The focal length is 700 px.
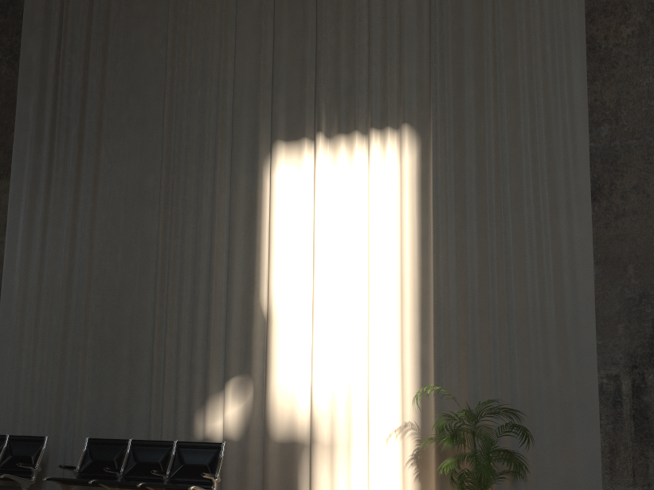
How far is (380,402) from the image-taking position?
24.8ft

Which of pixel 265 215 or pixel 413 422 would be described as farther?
pixel 265 215

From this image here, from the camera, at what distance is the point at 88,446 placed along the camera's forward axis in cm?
783

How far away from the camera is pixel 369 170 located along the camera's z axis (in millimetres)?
8240

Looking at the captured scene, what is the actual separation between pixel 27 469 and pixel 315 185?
4.77 m

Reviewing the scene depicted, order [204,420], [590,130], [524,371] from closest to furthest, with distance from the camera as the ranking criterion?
[524,371]
[590,130]
[204,420]

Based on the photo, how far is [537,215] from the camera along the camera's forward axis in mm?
7491

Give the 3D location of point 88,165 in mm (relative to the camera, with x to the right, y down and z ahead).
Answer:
(-3275, -1090, 9726)

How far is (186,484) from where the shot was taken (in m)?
7.14

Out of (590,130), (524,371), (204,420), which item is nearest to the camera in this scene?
(524,371)

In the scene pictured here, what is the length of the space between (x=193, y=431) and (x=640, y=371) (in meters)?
4.98

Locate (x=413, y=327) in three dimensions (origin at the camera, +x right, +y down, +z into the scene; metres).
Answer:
(0.94, 0.90, 7.64)

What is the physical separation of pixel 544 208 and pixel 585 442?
2.43 metres

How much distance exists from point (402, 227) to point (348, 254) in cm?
69

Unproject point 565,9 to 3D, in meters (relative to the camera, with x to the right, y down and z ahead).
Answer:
(2.54, -2.49, 7.93)

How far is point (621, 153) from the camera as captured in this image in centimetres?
751

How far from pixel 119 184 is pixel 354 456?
4790 millimetres

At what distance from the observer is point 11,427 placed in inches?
361

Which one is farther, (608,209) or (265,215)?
(265,215)

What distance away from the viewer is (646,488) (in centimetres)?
667

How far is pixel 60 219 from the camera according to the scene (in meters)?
9.67

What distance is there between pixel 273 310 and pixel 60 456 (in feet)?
11.8

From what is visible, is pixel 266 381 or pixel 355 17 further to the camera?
pixel 355 17
